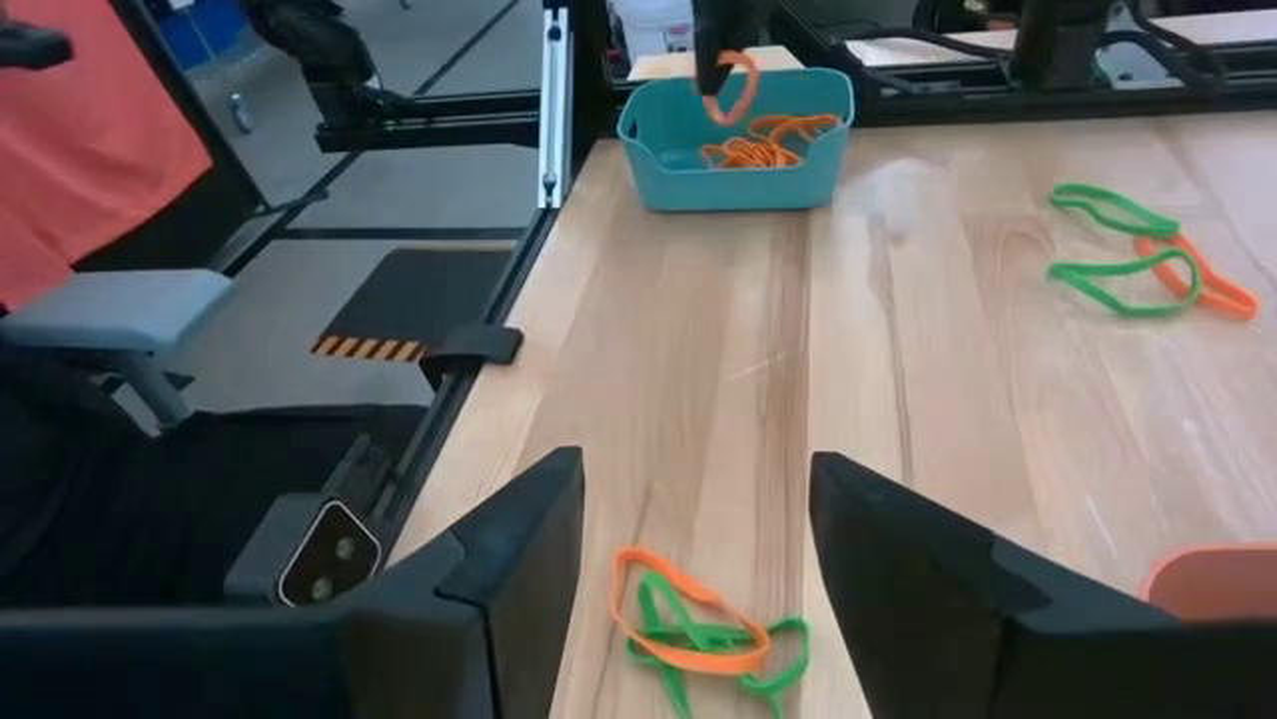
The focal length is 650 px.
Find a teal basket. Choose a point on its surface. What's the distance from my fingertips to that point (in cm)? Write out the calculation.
Where the fingertips would meet: pixel (704, 473), depth ≈ 10.9 cm
Teal basket: pixel (667, 126), depth ≈ 49.6 cm
Forward = object depth - fingertip depth = 49.6 - 10.9 = 38.7 cm
Right of the fingertips ≈ 0.9 cm
Down from the fingertips ≈ -20.0 cm
Total distance = √(forward² + right² + down²) = √(38.7² + 0.9² + (-20.0)²) = 43.6 cm
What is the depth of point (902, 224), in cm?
41.7
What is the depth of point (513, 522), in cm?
7.5
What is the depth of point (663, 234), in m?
0.45
